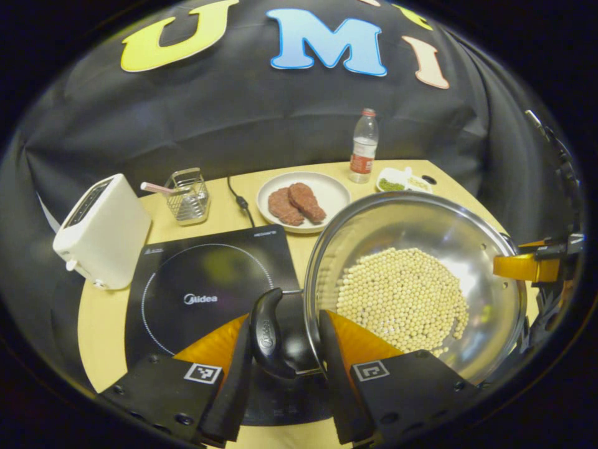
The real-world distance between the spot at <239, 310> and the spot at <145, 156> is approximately 20.7 in.
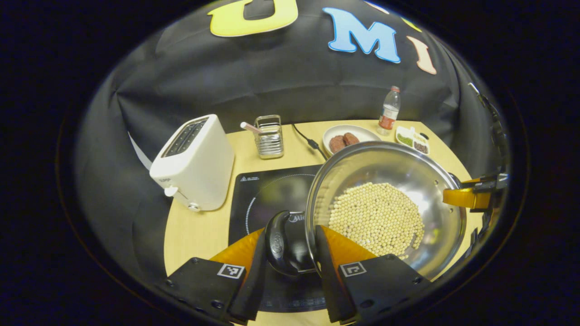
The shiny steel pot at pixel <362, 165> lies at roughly 8.6 in from the camera.
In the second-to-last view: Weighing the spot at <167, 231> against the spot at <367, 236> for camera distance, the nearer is the spot at <367, 236>.
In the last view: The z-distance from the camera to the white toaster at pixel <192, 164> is 8.4 in.
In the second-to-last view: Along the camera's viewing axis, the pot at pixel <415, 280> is 8.5 in out.
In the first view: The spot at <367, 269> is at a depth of 8.8 in.
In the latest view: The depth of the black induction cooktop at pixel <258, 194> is 11.1 in.
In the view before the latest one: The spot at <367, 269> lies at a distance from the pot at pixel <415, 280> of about 2.7 in.
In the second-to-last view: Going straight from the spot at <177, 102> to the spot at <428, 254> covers 24.8 in.
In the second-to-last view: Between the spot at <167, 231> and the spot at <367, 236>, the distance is 16.7 in.
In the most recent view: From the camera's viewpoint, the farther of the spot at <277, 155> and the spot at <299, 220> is the spot at <277, 155>.
